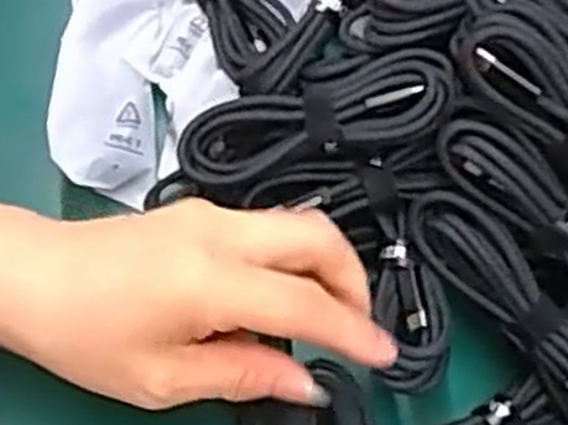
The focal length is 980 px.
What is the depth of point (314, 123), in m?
0.38
